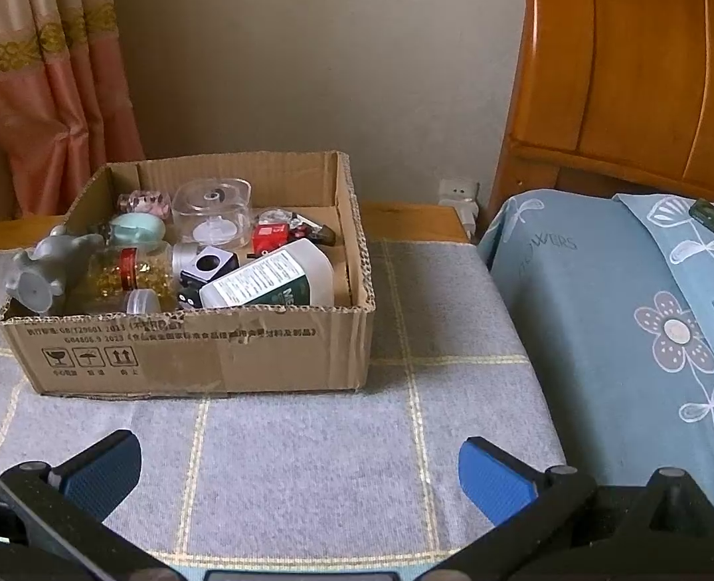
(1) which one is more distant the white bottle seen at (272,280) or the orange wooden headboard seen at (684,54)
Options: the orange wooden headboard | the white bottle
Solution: the orange wooden headboard
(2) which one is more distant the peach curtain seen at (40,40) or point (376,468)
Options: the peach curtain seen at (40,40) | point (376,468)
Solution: the peach curtain seen at (40,40)
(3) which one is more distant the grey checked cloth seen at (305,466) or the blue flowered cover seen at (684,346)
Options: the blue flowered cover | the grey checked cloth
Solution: the blue flowered cover
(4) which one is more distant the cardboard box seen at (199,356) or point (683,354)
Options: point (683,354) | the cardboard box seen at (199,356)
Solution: point (683,354)
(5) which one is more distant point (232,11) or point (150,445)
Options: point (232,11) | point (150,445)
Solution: point (232,11)
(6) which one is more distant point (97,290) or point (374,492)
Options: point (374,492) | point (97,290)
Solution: point (97,290)
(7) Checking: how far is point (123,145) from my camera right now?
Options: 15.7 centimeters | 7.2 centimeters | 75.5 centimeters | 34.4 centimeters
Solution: 75.5 centimeters
